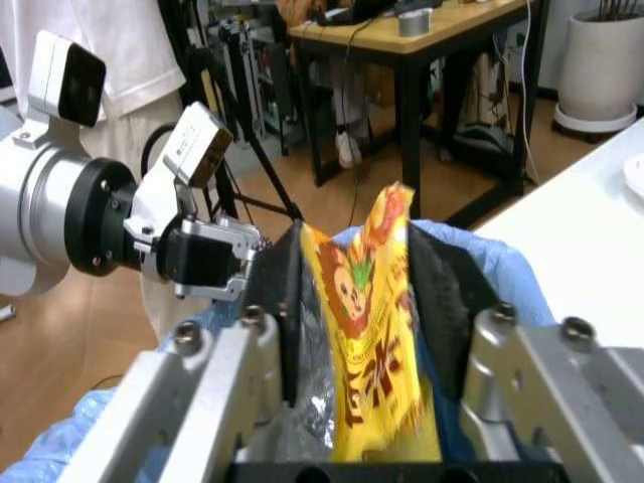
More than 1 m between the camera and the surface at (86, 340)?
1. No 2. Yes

2.

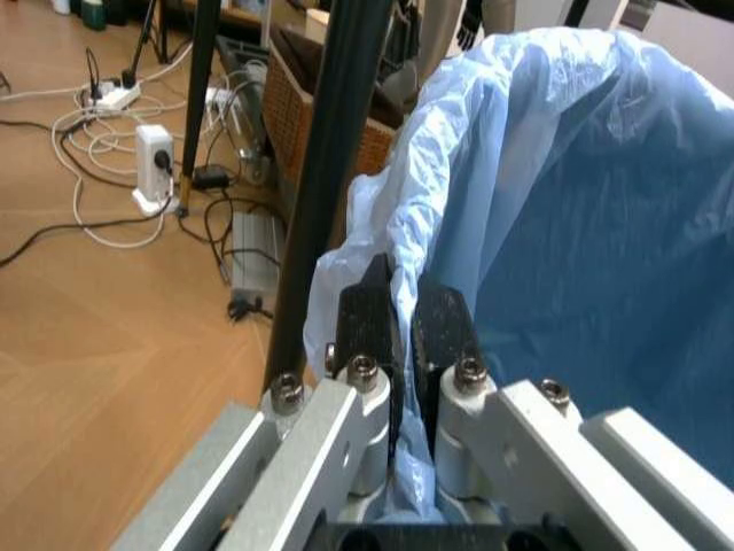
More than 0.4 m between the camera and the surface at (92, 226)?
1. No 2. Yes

2.

